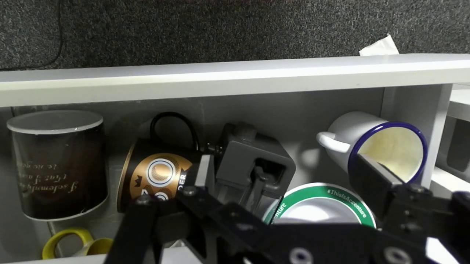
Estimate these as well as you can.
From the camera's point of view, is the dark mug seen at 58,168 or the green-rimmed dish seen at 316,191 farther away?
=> green-rimmed dish
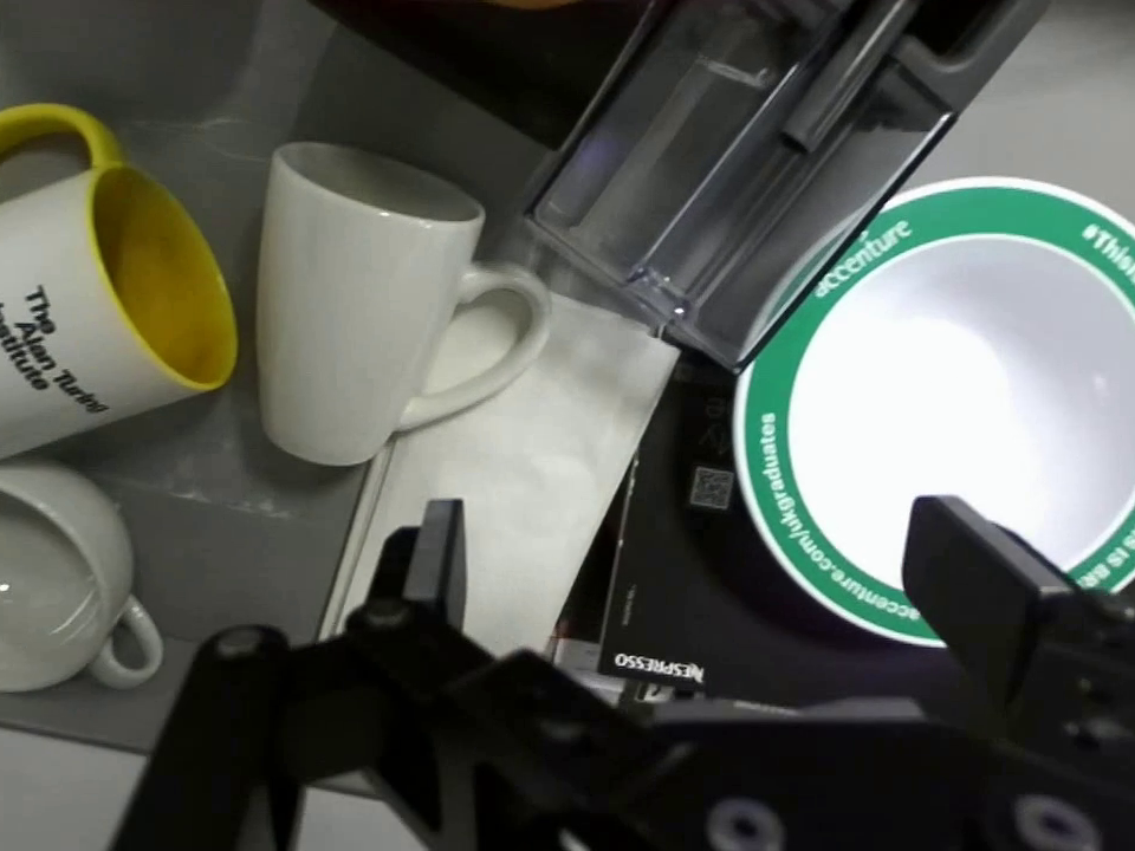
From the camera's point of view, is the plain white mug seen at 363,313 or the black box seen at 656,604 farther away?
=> black box
